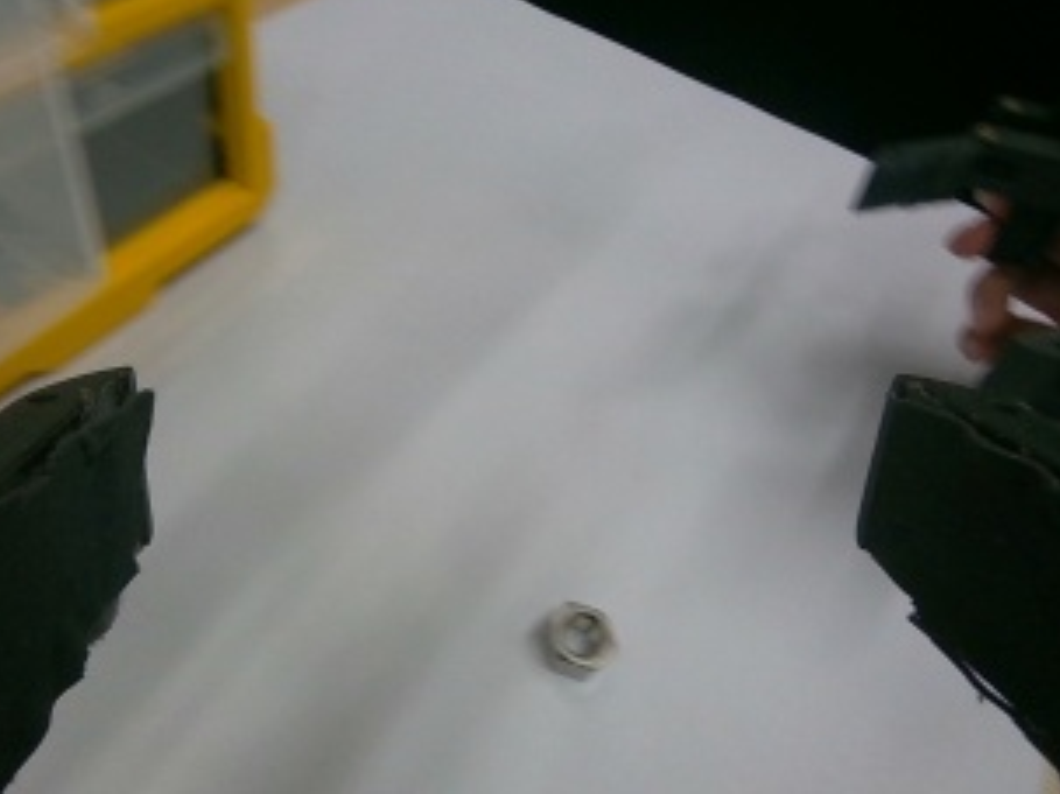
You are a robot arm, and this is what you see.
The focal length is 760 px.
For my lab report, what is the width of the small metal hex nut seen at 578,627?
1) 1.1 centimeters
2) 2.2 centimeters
2) 2.2 centimeters
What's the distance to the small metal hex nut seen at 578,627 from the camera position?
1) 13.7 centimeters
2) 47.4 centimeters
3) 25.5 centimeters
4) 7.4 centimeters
3) 25.5 centimeters
